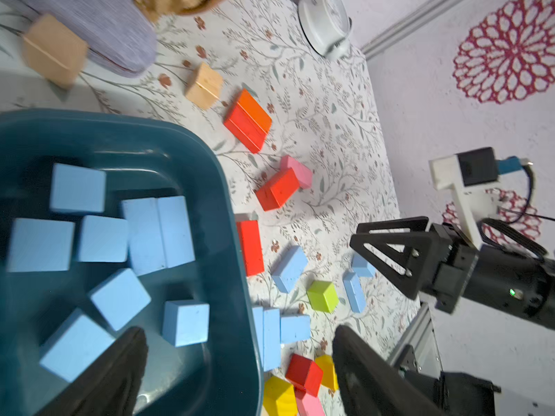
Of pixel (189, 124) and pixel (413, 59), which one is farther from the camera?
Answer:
Pixel (413, 59)
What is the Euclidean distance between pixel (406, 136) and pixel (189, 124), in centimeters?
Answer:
71.2 cm
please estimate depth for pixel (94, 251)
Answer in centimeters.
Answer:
14.3 cm
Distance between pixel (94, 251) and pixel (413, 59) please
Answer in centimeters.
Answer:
87.9 cm
